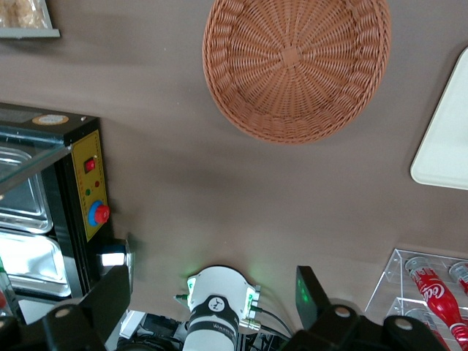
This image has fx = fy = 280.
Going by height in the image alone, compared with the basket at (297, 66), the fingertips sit lower.
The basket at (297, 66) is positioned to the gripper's right.
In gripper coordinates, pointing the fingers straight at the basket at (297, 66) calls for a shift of 12.1 centimeters to the right and 19.1 centimeters up.
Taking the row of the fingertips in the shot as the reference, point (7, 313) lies below it.
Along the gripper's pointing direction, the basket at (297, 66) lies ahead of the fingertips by 36.7 centimeters.
